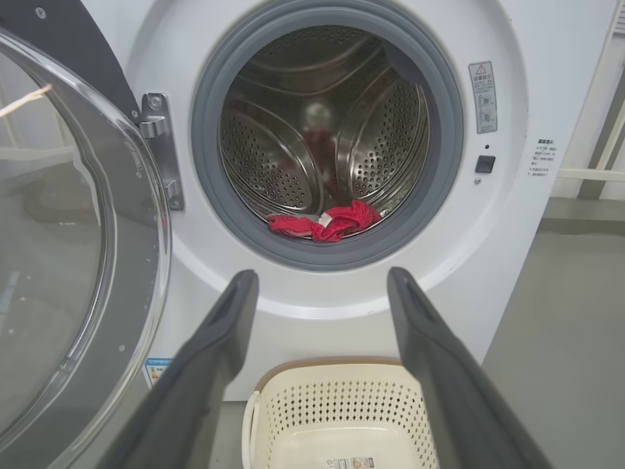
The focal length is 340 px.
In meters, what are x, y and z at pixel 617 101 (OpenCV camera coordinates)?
(1.194, -0.520, 1.200)

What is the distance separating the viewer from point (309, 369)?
535mm

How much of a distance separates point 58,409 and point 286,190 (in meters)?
0.580

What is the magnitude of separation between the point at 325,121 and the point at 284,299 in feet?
1.291

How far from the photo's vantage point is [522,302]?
2.880 ft

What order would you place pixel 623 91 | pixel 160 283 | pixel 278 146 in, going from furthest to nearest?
pixel 623 91
pixel 278 146
pixel 160 283

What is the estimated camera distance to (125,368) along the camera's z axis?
0.918 feet

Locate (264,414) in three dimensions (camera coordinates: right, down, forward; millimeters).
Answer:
(-71, 269, 503)

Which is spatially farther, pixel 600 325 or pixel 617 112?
pixel 617 112

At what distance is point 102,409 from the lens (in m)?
0.255

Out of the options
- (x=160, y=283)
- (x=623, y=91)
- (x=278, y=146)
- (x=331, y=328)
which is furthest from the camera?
(x=623, y=91)

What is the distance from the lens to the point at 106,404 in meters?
0.259

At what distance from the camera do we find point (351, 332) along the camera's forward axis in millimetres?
522

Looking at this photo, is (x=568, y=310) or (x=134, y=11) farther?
(x=568, y=310)

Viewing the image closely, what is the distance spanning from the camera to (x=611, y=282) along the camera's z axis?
37.95 inches

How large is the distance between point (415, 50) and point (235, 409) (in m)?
0.612

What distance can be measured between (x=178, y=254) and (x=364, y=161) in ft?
1.470

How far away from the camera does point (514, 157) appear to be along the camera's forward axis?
40.5 cm

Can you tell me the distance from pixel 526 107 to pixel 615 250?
116.0 cm

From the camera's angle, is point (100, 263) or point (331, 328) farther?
point (331, 328)

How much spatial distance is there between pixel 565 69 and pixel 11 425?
1.996 feet

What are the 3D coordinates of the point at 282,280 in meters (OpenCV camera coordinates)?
(-0.043, 0.069, 0.494)

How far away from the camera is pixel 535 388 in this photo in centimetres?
65.0
